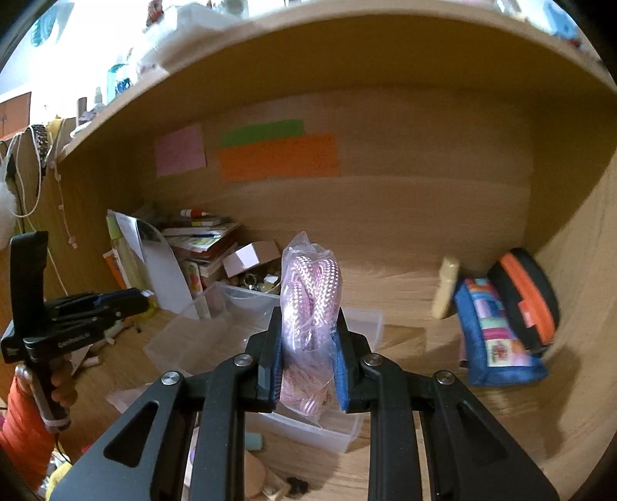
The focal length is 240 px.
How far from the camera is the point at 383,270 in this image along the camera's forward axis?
0.382 meters

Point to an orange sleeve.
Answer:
(24, 424)

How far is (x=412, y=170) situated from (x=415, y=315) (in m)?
0.226

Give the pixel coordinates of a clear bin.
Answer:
(238, 335)

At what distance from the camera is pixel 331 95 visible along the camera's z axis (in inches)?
10.97

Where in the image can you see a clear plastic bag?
(308, 303)

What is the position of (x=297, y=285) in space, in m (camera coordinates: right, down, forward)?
(-0.003, 0.013, 0.108)

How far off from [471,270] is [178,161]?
57.5cm

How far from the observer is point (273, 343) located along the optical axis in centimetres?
8.8

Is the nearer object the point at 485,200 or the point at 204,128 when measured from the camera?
the point at 485,200

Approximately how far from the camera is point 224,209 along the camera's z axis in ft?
1.385

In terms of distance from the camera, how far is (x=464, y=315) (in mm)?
262

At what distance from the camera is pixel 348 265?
0.398m

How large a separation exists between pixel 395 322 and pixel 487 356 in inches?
6.62

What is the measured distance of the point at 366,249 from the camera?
375mm

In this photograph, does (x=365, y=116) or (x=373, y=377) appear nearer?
(x=373, y=377)

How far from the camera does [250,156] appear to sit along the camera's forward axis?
361mm

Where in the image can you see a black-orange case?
(528, 297)

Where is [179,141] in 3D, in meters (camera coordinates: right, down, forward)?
(-0.245, -0.225, 0.382)

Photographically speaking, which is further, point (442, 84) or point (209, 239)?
point (209, 239)

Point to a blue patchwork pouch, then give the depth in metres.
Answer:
(494,332), 0.209 metres

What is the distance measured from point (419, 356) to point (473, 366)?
89 millimetres
